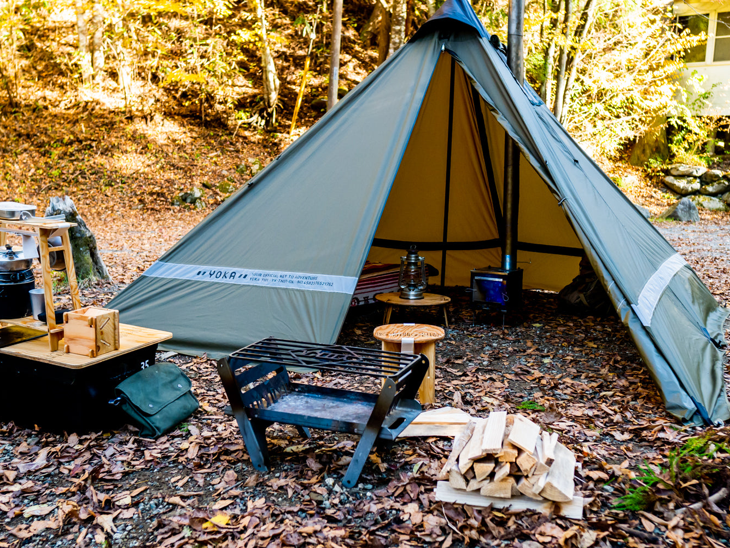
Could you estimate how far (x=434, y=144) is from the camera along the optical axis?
21.4ft

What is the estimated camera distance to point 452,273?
23.4ft

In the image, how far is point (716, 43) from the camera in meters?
15.7

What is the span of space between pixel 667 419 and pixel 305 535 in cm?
224

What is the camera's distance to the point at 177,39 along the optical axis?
1622 centimetres

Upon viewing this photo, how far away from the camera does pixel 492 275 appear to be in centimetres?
529

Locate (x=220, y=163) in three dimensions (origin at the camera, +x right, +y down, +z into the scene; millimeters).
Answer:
(-3449, -2639, 14204)

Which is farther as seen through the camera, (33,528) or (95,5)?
(95,5)

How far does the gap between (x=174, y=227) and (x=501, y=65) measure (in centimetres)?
816

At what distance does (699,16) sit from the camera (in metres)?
15.9

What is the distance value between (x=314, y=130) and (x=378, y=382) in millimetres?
2046

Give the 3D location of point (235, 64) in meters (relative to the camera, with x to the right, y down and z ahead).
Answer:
(-3.47, -5.59, 15.93)

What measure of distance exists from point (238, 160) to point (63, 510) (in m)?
12.5

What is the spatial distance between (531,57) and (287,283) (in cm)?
1232

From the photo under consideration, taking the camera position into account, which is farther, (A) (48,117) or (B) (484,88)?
(A) (48,117)

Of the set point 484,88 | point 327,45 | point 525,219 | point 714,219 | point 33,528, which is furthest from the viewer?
point 327,45

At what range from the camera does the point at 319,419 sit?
274cm

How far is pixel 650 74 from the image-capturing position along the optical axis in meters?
14.8

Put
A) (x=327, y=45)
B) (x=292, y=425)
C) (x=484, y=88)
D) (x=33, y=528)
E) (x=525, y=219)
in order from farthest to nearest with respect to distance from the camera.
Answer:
(x=327, y=45), (x=525, y=219), (x=484, y=88), (x=292, y=425), (x=33, y=528)

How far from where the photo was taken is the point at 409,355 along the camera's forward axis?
309cm

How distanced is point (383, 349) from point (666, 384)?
1.71 m

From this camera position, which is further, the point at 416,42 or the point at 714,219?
the point at 714,219

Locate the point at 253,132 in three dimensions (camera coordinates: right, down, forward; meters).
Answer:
(-2.89, -3.67, 15.43)
